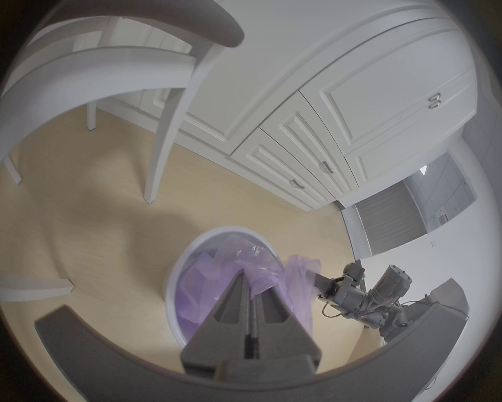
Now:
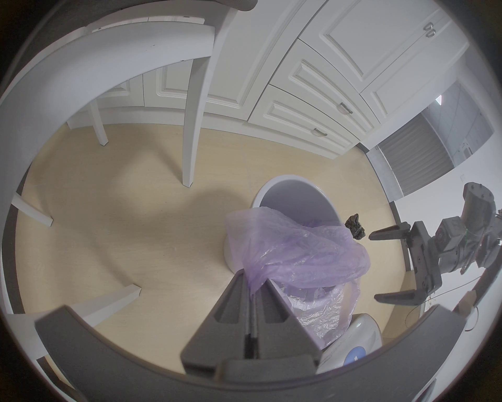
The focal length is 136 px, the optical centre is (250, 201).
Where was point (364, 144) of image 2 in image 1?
[341, 201]
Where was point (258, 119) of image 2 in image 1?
[241, 157]
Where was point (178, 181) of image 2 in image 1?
[141, 194]
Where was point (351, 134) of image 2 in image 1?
[328, 192]
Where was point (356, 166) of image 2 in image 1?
[328, 221]
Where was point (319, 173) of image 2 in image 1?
[288, 222]
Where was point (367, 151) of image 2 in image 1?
[343, 208]
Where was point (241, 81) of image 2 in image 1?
[234, 117]
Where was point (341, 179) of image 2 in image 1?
[310, 232]
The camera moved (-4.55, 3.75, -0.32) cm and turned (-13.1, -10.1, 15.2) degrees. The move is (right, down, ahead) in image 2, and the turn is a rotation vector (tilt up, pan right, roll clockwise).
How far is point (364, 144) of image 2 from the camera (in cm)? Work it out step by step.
In image 1: (341, 201)
Lens distortion: too large to triangulate
Estimated depth ≈ 165.7 cm
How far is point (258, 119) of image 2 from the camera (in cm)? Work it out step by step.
In image 1: (241, 157)
Lens distortion: too large to triangulate
Estimated depth ≈ 51.9 cm
